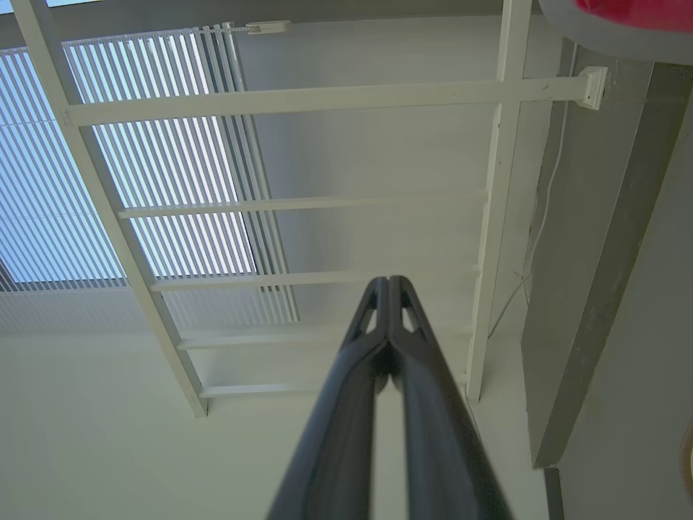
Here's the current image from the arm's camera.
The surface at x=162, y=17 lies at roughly 73 cm from the camera.
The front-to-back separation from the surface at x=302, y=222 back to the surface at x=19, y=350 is 28 cm.
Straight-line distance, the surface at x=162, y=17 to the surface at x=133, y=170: 36 cm.
